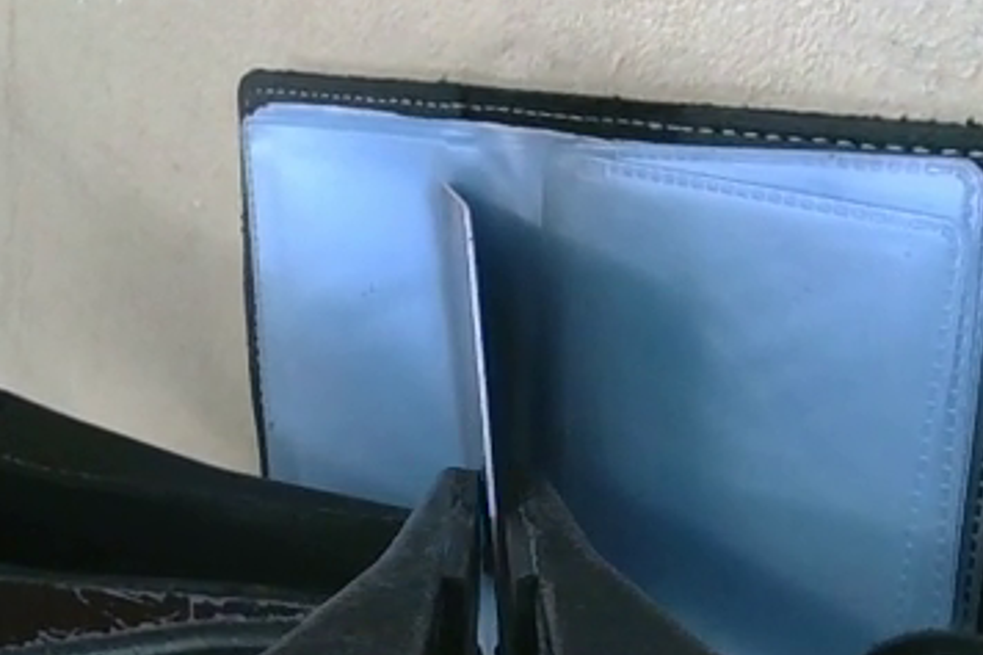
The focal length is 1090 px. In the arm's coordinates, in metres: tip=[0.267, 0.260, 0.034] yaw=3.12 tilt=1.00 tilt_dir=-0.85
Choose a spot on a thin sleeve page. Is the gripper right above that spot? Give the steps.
Thin sleeve page: pixel (468, 308)
Going straight down, the gripper lands at: (602, 454)
Offset right in the image ~ -0.016 m
Offset up in the image ~ 0.023 m
Image right, in the arm's axes = (cos(yaw), sin(yaw)) = (cos(3.12), sin(3.12)) = (-1.000, 0.022)
Image up, in the arm's axes = (-sin(yaw), cos(yaw)) = (-0.022, -1.000)
Move = offset right * image right + offset up * image up = -0.016 * (-1.000, 0.022) + 0.023 * (-0.022, -1.000) = (0.015, -0.023) m
Target = tip + move = (0.267, 0.260) + (0.015, -0.023) = (0.282, 0.237) m
Length of the move = sqrt(0.015**2 + (-0.023)**2) = 0.027 m
Lined up (within 0.02 m)? 0.027 >= 0.02, so no
